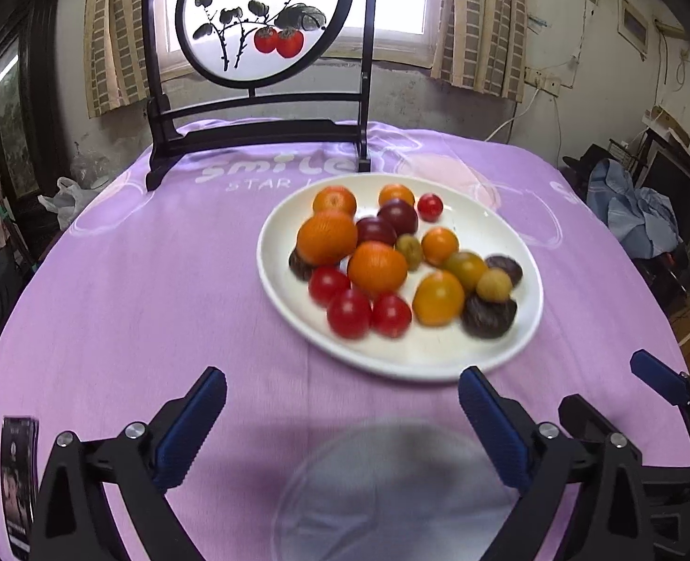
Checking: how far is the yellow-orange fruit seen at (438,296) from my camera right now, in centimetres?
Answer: 19.2 centimetres
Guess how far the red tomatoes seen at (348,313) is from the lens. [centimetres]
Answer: 18.2 centimetres
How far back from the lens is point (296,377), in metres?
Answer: 0.186 metres
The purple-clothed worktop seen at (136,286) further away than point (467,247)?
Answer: no
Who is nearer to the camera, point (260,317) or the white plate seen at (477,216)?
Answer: point (260,317)
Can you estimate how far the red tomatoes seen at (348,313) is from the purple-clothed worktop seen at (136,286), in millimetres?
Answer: 214 millimetres
